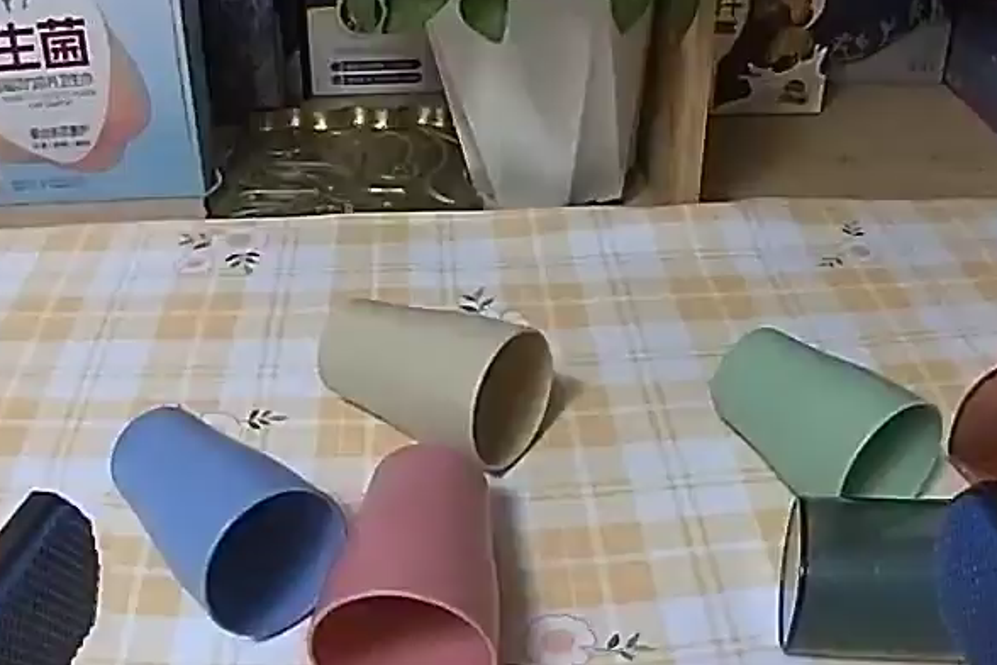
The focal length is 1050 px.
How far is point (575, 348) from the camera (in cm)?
59.2
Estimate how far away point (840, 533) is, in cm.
38.1
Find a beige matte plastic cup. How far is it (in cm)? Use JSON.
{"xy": [455, 380], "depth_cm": 47.1}
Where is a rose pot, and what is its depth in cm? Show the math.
Pixel: (550, 97)
Edges: (452, 108), (639, 89)
Size in the image = √((639 - 452)² + (108 - 89)²) = 188 px
True size ≈ 13.1 cm
Depth = focal length × true size / size in the image = 1050 × 13.1 / 188 = 73.2 cm
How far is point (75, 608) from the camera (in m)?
0.102
